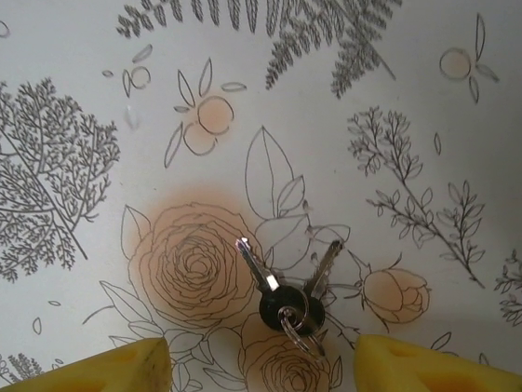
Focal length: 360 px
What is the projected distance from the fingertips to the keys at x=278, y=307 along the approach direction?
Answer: Around 0.5 inches
